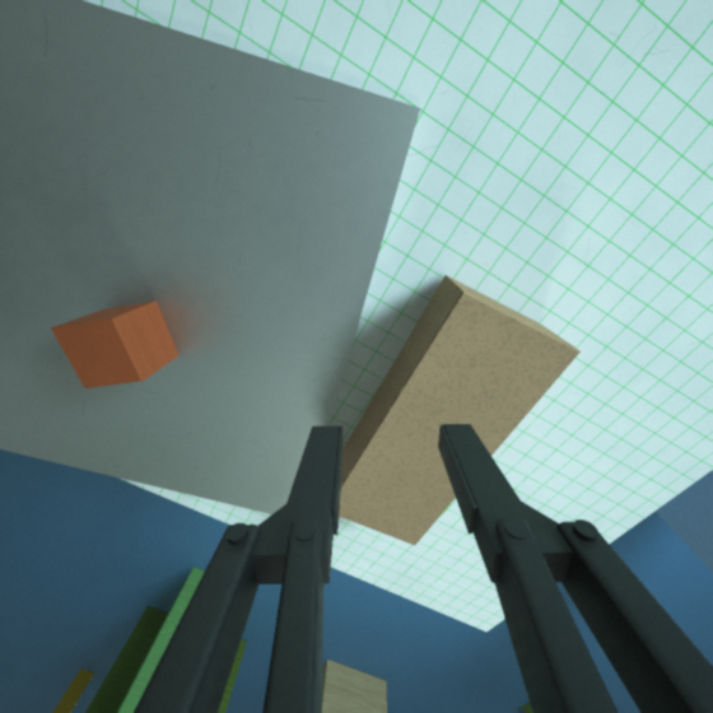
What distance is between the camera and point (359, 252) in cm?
19.6

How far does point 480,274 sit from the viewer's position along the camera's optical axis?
20.0 cm

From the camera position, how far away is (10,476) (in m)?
1.33

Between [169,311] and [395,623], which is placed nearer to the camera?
[169,311]

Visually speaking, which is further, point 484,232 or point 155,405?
point 155,405

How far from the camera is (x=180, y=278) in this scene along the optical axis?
0.21 meters

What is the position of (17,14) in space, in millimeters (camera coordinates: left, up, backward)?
(167, 169, -160)

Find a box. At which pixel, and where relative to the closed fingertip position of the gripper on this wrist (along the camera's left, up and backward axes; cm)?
(436, 386), offset (-3.2, 1.2, -6.6)

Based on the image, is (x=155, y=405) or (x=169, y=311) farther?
(x=155, y=405)

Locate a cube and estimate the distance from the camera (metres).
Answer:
(117, 344), 0.186 metres

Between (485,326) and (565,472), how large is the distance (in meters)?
0.17

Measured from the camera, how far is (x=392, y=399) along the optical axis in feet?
0.62

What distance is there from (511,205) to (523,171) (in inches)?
0.68

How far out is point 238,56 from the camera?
0.529 ft

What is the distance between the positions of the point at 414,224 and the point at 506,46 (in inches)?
3.48

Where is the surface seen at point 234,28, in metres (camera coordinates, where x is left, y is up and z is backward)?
(0.060, 0.161, -0.159)

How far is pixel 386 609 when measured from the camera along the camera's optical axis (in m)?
1.54

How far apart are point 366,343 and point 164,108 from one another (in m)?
0.17

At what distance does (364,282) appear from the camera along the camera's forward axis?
203 mm
